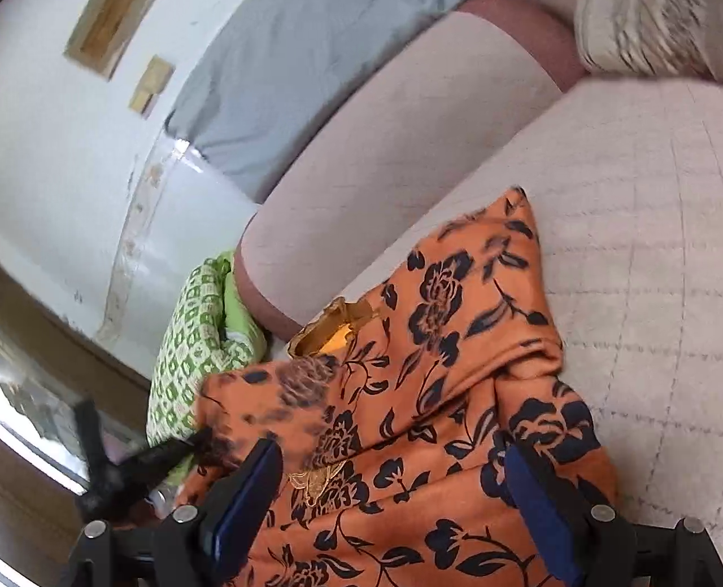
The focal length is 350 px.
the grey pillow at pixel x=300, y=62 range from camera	560 mm
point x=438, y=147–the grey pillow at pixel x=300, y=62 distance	334 mm
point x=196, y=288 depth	663 mm
